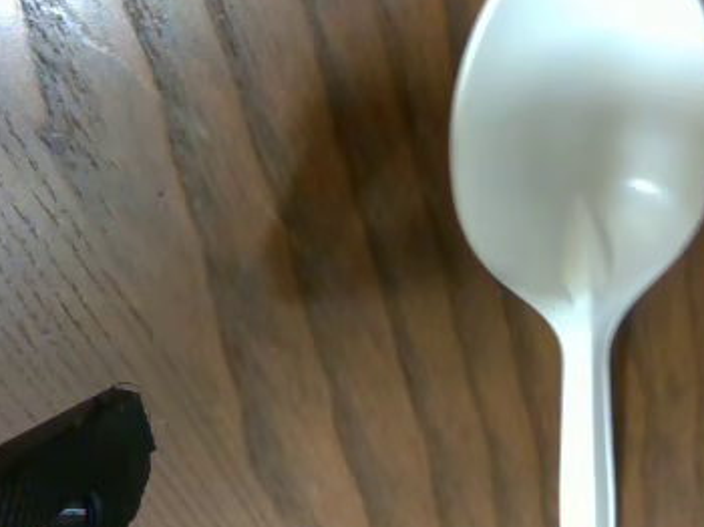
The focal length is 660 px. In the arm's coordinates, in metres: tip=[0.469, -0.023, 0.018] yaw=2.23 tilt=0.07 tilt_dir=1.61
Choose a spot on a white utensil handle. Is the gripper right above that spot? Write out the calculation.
White utensil handle: at (588, 483)
Going straight down, the gripper lands at: (433, 312)
Offset right in the image ≈ 0.033 m
Offset up in the image ≈ -0.046 m
Image right, in the arm's axes = (cos(yaw), sin(yaw)) = (cos(2.23), sin(2.23)) = (-0.612, 0.790)
Image up, in the arm's axes = (-sin(yaw), cos(yaw)) = (-0.790, -0.612)
Move = offset right × image right + offset up × image up = 0.033 × (-0.612, 0.790) + (-0.046) × (-0.790, -0.612) = (0.016, 0.054) m
Target = tip + move = (0.469, -0.023) + (0.016, 0.054) = (0.485, 0.031) m
Length of the move = √(0.016² + 0.054²) = 0.056 m
Lined up (within 0.02 m)? 0.056 ≥ 0.02, so no
